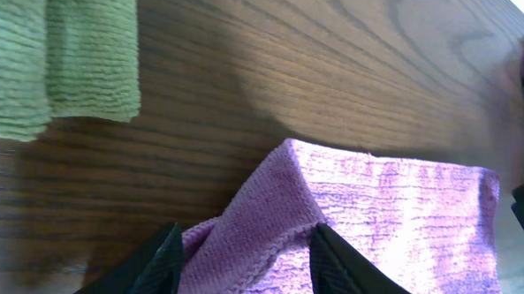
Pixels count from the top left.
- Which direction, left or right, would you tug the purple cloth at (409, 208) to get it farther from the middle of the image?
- right
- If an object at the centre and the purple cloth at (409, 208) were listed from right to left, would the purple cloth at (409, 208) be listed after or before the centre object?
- before
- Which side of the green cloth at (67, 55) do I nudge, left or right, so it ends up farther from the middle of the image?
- right
